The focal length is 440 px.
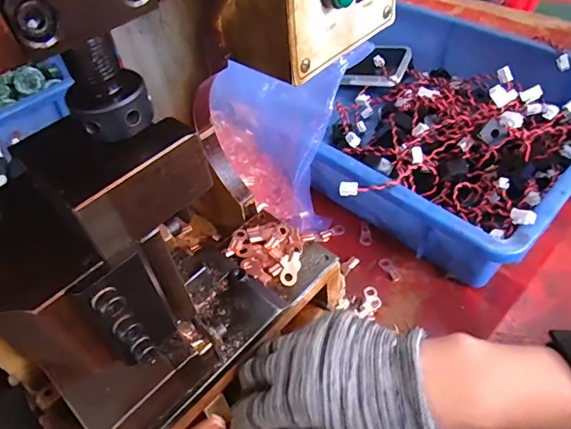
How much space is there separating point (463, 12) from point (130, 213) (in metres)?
0.747

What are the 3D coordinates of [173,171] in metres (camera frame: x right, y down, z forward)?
(-0.043, -0.017, 0.170)

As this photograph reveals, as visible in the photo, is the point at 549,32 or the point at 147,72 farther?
the point at 549,32

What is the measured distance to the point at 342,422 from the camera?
233 millimetres

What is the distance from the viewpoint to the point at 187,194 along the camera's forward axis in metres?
0.180

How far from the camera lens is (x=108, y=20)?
13.3 cm

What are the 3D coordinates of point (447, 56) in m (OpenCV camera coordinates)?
(0.206, -0.201, 0.560)

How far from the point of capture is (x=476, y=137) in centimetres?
41.5

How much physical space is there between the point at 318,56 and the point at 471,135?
227 mm

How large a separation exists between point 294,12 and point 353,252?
23.8 cm

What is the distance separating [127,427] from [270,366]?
0.084 metres

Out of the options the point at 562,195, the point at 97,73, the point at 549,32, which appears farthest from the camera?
the point at 549,32

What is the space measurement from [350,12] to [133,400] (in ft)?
0.810

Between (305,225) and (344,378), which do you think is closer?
(344,378)

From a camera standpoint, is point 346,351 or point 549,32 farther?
point 549,32

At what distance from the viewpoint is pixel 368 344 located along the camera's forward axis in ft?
0.848

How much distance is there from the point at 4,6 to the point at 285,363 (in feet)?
0.699

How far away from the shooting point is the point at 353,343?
10.12 inches

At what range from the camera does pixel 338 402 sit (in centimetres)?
23.3

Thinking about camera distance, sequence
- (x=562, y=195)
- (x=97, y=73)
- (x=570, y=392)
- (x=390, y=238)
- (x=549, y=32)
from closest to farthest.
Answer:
(x=97, y=73) < (x=570, y=392) < (x=562, y=195) < (x=390, y=238) < (x=549, y=32)

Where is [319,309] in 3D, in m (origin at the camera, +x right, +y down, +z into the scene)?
(0.028, 0.077, 0.355)

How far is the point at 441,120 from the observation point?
1.527ft

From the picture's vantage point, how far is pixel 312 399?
23.4 centimetres
